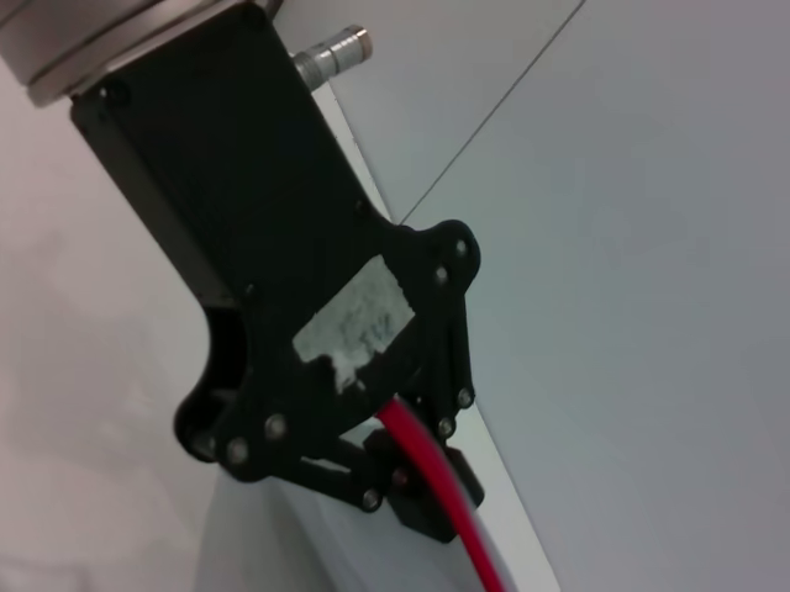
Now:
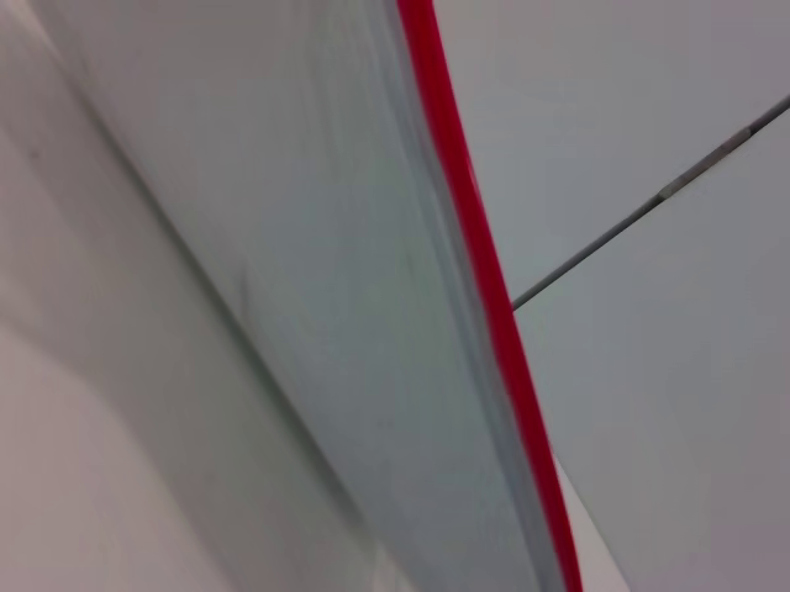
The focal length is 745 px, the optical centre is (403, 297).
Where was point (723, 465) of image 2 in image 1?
out of view
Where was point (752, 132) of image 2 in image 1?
out of view
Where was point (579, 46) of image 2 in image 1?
[715, 475]
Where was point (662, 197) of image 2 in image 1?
out of view
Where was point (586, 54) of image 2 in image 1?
[722, 484]
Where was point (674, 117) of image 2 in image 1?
out of view
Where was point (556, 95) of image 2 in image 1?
[693, 514]
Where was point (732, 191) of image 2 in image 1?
out of view
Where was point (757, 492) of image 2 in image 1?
out of view
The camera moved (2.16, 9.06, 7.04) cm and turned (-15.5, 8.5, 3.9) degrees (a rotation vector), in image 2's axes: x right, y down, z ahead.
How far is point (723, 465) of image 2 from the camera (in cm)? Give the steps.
Match in image 1: out of view, so can't triangulate
Depth ~ 36.1 cm
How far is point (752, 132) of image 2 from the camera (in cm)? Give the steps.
Match in image 1: out of view, so can't triangulate
Depth ~ 31.7 cm
